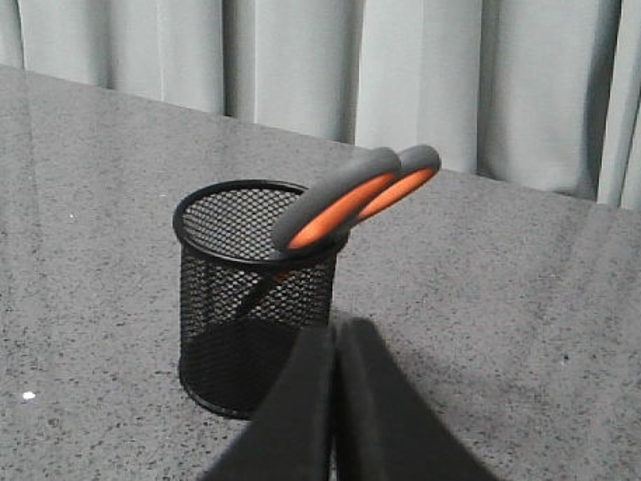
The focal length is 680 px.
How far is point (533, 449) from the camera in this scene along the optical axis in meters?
0.36

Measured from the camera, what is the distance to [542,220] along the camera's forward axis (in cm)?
58.8

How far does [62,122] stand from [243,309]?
459 mm

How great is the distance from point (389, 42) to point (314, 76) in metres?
0.09

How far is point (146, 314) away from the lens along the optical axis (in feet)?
1.43

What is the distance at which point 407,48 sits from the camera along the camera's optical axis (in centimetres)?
64.9

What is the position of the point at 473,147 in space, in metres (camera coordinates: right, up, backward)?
(0.156, 0.094, -0.692)

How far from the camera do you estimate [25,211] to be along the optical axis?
0.54 m

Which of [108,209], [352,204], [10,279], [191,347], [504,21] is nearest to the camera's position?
[352,204]

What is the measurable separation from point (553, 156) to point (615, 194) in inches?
2.76

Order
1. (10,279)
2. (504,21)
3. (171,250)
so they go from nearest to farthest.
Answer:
(10,279)
(171,250)
(504,21)

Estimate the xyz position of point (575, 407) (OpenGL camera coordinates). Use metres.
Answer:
(0.142, -0.092, -0.388)

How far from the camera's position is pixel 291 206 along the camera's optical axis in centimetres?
29.0

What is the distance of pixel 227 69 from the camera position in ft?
2.51

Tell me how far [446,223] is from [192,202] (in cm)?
27.0

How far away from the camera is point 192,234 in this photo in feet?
1.18

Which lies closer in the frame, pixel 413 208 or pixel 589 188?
pixel 413 208

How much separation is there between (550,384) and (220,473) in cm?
36.4

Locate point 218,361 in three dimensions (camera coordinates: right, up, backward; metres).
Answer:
(-0.051, -0.060, -0.352)

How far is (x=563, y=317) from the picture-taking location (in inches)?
18.30

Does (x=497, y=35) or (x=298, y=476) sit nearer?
(x=298, y=476)

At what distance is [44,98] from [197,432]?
53.6cm

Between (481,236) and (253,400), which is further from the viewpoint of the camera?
(481,236)
